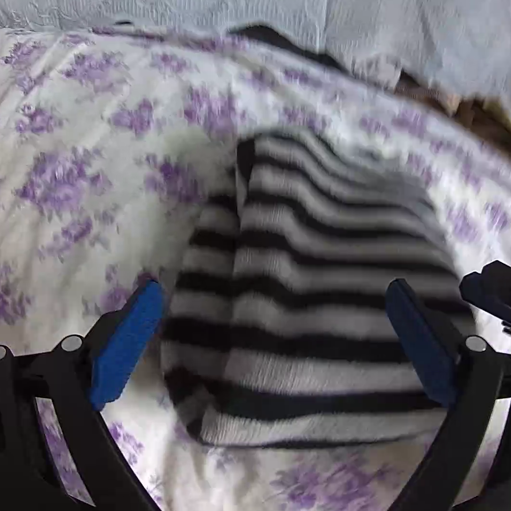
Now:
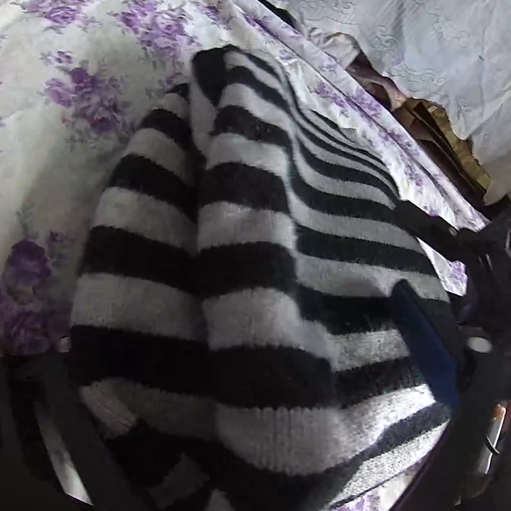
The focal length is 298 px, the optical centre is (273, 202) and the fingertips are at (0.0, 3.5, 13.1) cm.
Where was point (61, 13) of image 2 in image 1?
[139, 123]
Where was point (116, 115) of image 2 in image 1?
[197, 190]
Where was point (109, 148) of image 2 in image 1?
[194, 213]
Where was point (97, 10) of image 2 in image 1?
[164, 112]
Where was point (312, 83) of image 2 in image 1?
[354, 120]
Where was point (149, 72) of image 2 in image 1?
[216, 150]
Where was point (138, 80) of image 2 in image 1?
[209, 159]
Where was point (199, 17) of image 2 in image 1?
[246, 89]
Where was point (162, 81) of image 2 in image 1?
[226, 155]
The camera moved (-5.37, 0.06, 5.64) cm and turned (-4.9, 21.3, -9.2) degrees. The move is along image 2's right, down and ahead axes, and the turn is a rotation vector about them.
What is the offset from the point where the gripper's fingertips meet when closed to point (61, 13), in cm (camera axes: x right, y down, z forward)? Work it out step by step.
Match in image 1: (139, 123)
Lens distortion: too large to triangulate
Depth ≈ 11.5 cm
Right of the camera ≈ -12.6 cm
Down from the camera ≈ -11.2 cm
Offset = (right, down, depth) − fingertips = (-12.6, -11.2, 11.5) − (0.0, 3.5, 13.1) = (-12.6, -14.7, -1.6) cm
Would closing now pinch that exact spot? no
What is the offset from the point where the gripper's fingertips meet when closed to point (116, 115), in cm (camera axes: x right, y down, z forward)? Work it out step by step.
Match in image 1: (197, 190)
Lens distortion: too large to triangulate
Depth ≈ 12.8 cm
Right of the camera ≈ -7.7 cm
Down from the camera ≈ -4.3 cm
Offset = (right, down, depth) − fingertips = (-7.7, -4.3, 12.8) − (0.0, 3.5, 13.1) = (-7.7, -7.8, -0.3) cm
Would closing now pinch that exact spot? no
